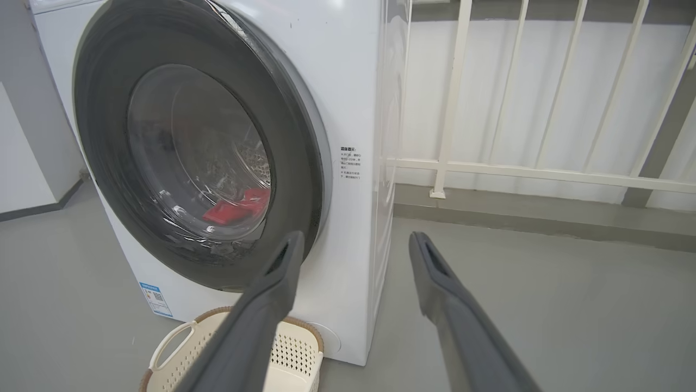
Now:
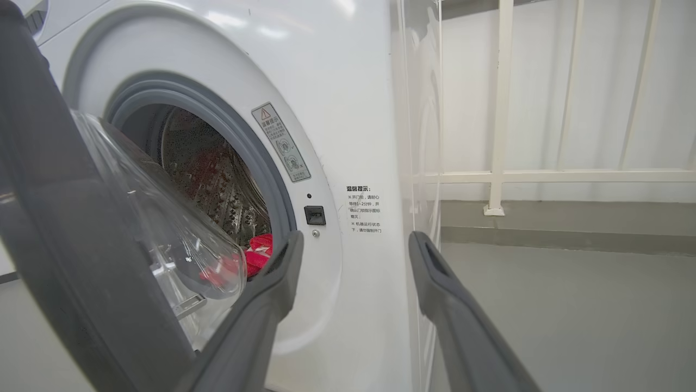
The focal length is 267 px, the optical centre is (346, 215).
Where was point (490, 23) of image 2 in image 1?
[450, 31]
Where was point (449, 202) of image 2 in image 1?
[403, 185]
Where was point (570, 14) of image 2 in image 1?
[512, 36]
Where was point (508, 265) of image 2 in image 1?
[444, 237]
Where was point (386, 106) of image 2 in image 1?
[371, 99]
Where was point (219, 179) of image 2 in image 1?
[205, 142]
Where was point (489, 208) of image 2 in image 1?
[433, 192]
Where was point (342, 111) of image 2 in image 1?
[343, 98]
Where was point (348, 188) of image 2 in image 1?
[341, 148]
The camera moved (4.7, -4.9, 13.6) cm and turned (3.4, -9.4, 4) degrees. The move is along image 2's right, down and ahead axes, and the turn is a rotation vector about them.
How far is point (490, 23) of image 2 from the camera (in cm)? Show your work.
In image 1: (450, 31)
Lens distortion: small
Corrected for the turn = (450, 31) rotated by (-3.4, 9.4, -4) degrees = (485, 32)
Parallax in y = 32 - 23 = 9 px, too small to triangulate
Depth by eye ~ 89.9 cm
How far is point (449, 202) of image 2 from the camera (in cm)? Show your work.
In image 1: (403, 185)
Lens distortion: small
Corrected for the turn = (403, 185) rotated by (-3.4, 9.4, -4) degrees = (449, 194)
Parallax in y = 194 - 202 = -8 px, too small to triangulate
Depth by eye ~ 120.7 cm
